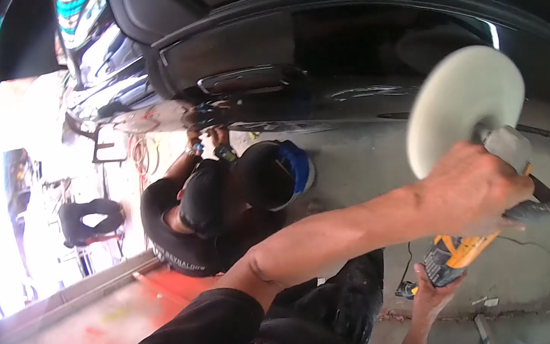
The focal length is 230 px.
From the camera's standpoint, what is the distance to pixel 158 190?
2.551 feet

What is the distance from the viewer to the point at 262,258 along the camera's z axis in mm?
267

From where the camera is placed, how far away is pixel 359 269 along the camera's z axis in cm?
72.4

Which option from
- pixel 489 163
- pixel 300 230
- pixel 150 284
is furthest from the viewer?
pixel 150 284

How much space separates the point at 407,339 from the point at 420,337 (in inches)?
1.12

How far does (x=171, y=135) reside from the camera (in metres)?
1.925

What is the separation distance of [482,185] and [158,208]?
856mm

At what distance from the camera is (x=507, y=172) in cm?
11.6

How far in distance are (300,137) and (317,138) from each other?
9.4 cm

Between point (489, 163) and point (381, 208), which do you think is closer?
point (489, 163)

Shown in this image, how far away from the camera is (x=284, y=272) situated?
0.249m

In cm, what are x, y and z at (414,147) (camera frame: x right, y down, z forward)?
(18.3, -3.7, 26.9)

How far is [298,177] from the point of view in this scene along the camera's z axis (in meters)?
0.967

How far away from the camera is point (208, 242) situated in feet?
2.396

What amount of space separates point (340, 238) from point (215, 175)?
22.66 inches

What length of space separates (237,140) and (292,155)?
0.577m

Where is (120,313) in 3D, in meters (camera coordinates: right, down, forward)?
(-1.067, 0.846, 1.064)

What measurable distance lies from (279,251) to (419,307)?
0.965 ft

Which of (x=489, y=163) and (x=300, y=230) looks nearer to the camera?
(x=489, y=163)

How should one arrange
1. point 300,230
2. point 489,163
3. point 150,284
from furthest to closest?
point 150,284 → point 300,230 → point 489,163

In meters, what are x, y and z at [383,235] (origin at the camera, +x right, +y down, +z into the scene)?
(0.100, 0.059, 0.194)

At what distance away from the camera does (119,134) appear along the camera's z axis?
2.262m

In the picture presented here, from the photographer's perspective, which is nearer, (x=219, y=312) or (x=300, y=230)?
(x=219, y=312)
